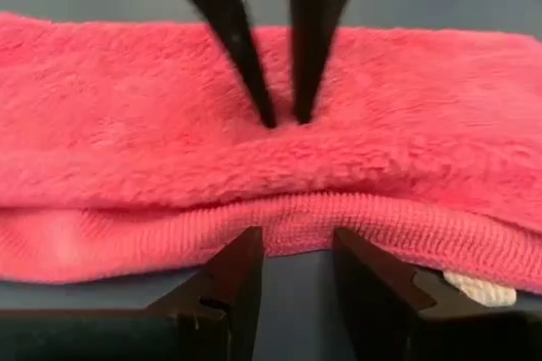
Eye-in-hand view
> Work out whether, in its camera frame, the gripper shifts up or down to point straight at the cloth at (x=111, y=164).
up
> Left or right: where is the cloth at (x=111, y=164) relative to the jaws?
left
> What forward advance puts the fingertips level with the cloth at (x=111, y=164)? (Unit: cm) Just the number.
1.7
